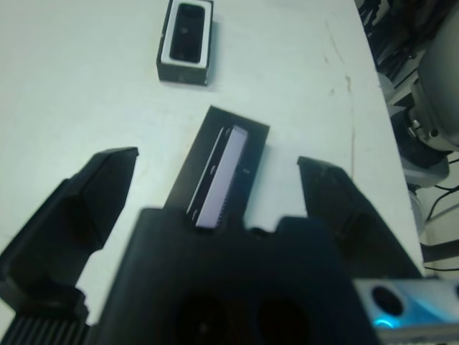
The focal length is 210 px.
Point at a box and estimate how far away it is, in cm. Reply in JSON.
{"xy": [183, 52], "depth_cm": 21.3}
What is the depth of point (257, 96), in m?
0.225
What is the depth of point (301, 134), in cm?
20.9
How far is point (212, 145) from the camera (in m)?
0.170
